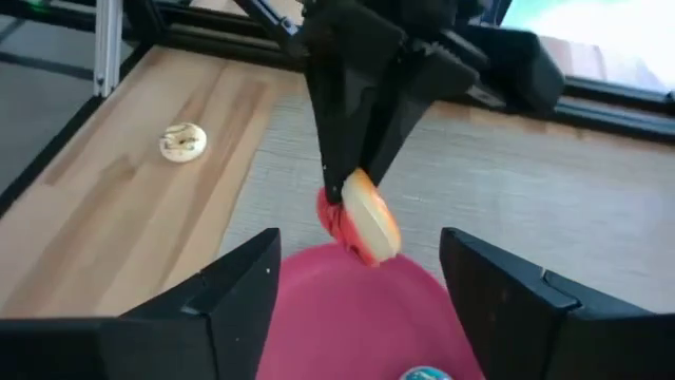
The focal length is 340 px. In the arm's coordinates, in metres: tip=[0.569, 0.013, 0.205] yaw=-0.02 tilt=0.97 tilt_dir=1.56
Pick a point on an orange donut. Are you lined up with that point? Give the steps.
Orange donut: pixel (366, 224)
Where the gripper would land, going straight down: (353, 357)
Error right in the picture ≈ 0.002 m
Error up in the picture ≈ 0.022 m
Picture right, in the arm's axes = (cos(yaw), sin(yaw)) = (cos(-0.02), sin(-0.02)) = (1.000, -0.020)
Picture up, in the arm's axes = (-sin(yaw), cos(yaw)) = (0.020, 1.000)
Move = error right · picture right + error up · picture up = 0.002 · (1.000, -0.020) + 0.022 · (0.020, 1.000) = (0.002, 0.022) m
Goal = tip + move = (0.569, 0.013) + (0.002, 0.022) = (0.571, 0.035) m
Length of the move = √(0.002² + 0.022²) = 0.022 m
Lined up (within 0.02 m)? 0.022 ≥ 0.02, so no
